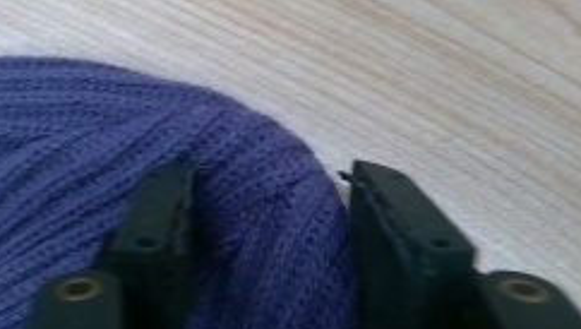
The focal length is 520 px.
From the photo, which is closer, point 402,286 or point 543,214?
point 402,286

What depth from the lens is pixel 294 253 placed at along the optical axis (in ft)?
0.309

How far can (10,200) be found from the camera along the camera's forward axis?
94 mm

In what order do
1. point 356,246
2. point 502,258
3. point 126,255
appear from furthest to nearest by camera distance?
point 502,258, point 356,246, point 126,255

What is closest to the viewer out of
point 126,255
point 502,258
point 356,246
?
point 126,255

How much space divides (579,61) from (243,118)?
0.082 m

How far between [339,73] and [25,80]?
7.1cm

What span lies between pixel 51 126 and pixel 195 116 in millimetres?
29

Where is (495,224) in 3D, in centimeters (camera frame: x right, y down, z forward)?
(4.5, 1.3, 12.0)

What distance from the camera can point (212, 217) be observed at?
97 mm

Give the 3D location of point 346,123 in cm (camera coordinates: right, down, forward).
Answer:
(1.3, -0.9, 12.4)

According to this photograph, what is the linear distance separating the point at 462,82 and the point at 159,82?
7.0 centimetres

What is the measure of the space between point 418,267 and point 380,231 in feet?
0.038

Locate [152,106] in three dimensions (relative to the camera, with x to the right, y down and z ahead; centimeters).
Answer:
(-2.7, -1.1, 10.1)

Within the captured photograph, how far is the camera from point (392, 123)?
0.409ft

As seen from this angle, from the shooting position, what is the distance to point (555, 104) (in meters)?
0.127

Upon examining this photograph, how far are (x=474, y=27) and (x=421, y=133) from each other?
29mm

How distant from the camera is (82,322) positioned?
59 millimetres

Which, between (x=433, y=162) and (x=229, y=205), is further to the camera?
(x=433, y=162)

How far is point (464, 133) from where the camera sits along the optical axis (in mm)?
125

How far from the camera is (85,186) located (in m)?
0.095

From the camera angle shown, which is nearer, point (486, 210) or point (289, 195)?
point (289, 195)

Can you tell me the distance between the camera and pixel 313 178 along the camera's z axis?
10.0 cm
